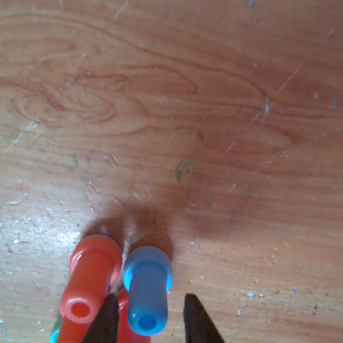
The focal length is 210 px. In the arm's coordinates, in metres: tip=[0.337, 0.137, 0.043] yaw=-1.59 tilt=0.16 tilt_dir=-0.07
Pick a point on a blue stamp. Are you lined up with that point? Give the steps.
Blue stamp: pixel (146, 290)
Spot straight below the gripper: (153, 308)
Offset right in the image ≈ -0.004 m
Offset up in the image ≈ 0.008 m
Image right, in the arm's axes = (cos(yaw), sin(yaw)) = (cos(-1.59), sin(-1.59)) = (-0.019, -1.000)
Image up, in the arm's axes = (-sin(yaw), cos(yaw)) = (1.000, -0.019)
Move = offset right × image right + offset up × image up = -0.004 × (-0.019, -1.000) + 0.008 × (1.000, -0.019) = (0.008, 0.004) m
New position = tip + move = (0.337, 0.137) + (0.008, 0.004) = (0.345, 0.141) m
Length of the move = √(0.008² + 0.004²) = 0.009 m
Lined up (within 0.02 m)? 0.009 < 0.02, so yes
